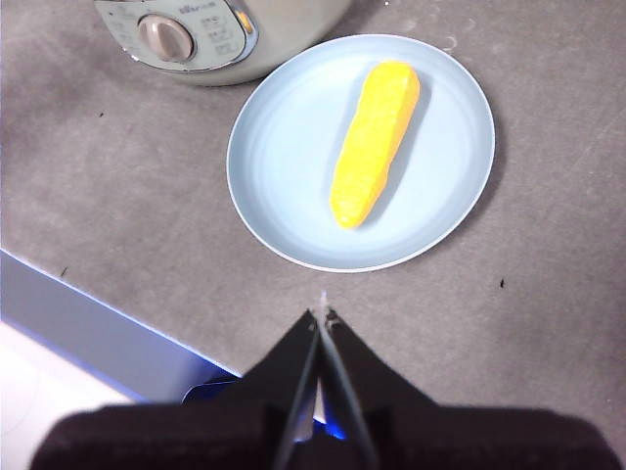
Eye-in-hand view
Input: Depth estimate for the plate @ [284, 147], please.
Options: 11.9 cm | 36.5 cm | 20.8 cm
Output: 36.5 cm
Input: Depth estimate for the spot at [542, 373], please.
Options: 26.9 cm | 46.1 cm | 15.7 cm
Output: 26.9 cm
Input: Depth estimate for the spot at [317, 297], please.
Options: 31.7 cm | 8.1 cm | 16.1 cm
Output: 31.7 cm
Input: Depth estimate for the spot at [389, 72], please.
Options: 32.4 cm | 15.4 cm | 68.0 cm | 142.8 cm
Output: 32.4 cm
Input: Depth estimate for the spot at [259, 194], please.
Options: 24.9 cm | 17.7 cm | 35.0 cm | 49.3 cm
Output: 35.0 cm
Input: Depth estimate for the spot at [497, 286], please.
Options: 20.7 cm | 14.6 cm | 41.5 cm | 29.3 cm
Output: 29.3 cm
